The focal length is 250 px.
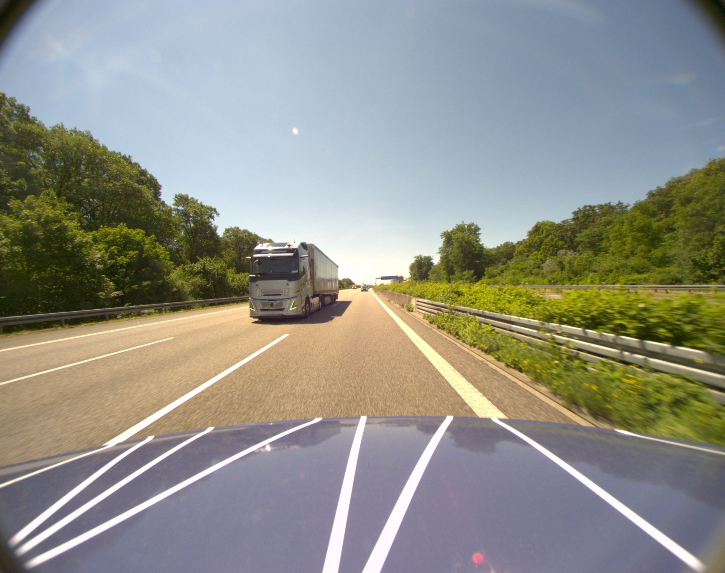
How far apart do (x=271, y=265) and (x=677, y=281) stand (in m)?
31.2

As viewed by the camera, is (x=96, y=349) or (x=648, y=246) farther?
(x=648, y=246)

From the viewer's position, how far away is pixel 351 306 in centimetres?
2008

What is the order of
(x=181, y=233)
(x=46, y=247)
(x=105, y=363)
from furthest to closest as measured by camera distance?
(x=181, y=233) > (x=46, y=247) > (x=105, y=363)

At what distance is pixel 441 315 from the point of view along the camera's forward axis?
33.9ft

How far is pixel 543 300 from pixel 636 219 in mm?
38252

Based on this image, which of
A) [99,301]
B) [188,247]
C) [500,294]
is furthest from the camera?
[188,247]

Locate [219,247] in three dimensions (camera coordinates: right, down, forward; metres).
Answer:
(-34.09, -9.91, 59.94)

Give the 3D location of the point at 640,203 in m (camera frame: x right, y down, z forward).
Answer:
(50.49, -15.57, 46.38)

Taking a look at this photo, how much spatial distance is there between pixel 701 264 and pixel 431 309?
24.6 metres

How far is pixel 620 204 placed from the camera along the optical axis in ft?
218

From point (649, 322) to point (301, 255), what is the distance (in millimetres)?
11234

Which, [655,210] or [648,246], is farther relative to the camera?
[655,210]

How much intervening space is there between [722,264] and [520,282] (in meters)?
23.5

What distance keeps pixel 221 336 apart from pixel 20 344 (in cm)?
665

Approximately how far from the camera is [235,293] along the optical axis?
1327 inches

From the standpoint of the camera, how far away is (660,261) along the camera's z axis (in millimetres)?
30191

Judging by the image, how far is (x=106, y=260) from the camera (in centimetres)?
1647

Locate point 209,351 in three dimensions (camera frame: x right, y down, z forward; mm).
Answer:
(-4160, 1680, 6865)

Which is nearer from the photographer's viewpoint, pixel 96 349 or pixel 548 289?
pixel 96 349

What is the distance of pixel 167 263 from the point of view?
2290 centimetres

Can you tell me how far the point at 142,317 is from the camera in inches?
619

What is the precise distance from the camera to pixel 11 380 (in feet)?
16.6
